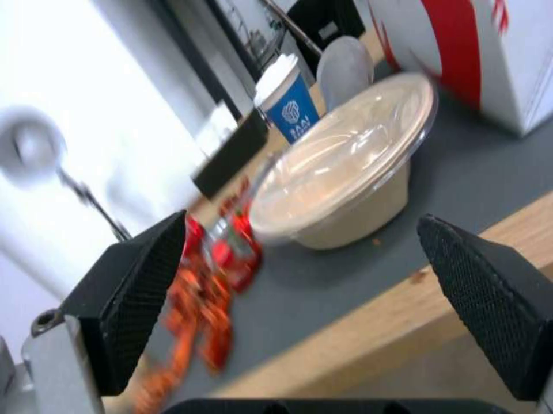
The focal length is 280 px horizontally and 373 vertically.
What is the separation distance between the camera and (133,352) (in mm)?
79

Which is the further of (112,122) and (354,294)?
(112,122)

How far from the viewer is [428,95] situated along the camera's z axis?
0.203 m

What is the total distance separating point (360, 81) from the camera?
363 mm

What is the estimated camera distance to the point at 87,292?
73mm

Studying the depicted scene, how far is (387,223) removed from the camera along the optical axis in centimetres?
25.8

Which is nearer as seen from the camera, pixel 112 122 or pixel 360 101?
pixel 360 101

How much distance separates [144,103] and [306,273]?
0.732 metres

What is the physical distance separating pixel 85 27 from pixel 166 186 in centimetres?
38.6

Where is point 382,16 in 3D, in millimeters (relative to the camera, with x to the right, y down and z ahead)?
(126, -173, 331)

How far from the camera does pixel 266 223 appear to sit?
29.3cm

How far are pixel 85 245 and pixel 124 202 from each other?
0.843ft

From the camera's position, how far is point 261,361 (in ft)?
0.938

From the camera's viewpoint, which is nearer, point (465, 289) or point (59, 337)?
point (59, 337)

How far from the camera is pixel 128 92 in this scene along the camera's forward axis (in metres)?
0.817

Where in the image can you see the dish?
(345, 167)

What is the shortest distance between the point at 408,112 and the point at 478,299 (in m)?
0.158

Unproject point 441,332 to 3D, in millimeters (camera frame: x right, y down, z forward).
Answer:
(107, 61, 181)
